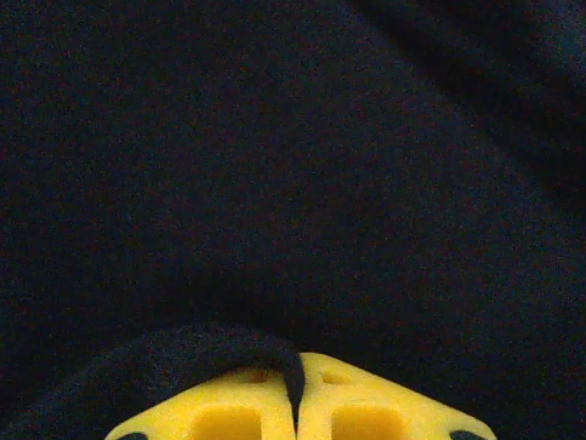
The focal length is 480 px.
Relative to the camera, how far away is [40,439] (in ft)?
0.293

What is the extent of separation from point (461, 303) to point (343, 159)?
4.1cm

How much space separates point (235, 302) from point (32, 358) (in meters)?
0.043

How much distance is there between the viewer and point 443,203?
0.344ft

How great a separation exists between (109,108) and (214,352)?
0.176 feet

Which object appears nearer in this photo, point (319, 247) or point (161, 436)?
point (161, 436)

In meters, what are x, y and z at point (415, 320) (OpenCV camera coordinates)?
(0.026, 0.021, 0.103)

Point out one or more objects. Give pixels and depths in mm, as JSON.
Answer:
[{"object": "black fabric", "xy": [274, 150], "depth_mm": 99}]

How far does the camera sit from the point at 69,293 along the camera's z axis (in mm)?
98

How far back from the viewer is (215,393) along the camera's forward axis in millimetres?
75

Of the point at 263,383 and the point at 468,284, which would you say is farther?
the point at 468,284

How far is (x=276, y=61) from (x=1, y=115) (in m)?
0.057

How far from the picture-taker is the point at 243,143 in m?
0.098

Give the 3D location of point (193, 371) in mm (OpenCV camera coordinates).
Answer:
(-16, 25, 79)

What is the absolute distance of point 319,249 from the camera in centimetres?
10.0

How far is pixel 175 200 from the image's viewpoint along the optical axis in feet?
0.317

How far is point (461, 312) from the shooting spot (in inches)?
4.10

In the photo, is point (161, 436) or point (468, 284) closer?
point (161, 436)
